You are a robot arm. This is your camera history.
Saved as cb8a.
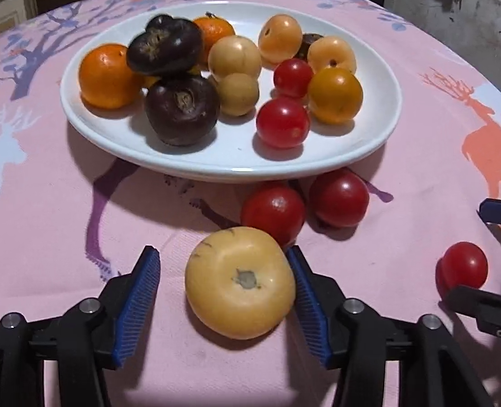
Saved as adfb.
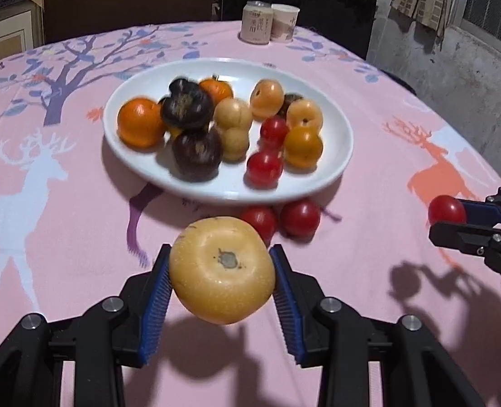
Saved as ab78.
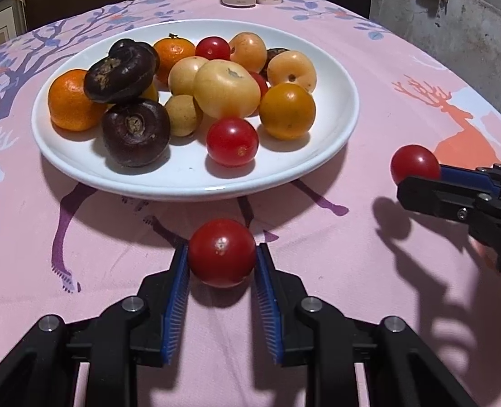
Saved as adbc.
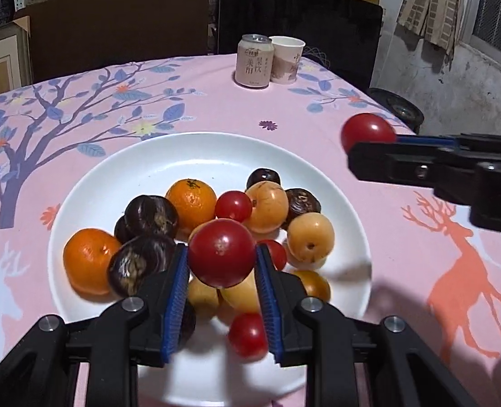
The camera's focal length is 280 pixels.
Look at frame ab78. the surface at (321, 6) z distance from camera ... 46.2 centimetres
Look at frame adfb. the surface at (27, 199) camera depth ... 18.8 centimetres
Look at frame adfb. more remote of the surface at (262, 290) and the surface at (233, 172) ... The surface at (233, 172)
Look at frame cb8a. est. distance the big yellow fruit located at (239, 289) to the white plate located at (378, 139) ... 10.2 centimetres
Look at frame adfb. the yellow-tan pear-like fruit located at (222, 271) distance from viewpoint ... 9.9 centimetres
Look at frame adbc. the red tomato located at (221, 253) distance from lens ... 10.6 centimetres
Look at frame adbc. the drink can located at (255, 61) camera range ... 43.5 centimetres
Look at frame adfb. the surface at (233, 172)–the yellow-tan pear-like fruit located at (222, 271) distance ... 15.4 centimetres
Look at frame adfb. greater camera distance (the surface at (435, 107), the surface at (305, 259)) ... The surface at (435, 107)
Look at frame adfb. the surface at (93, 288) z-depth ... 16.0 centimetres
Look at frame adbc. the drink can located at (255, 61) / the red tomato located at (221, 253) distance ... 42.1 centimetres
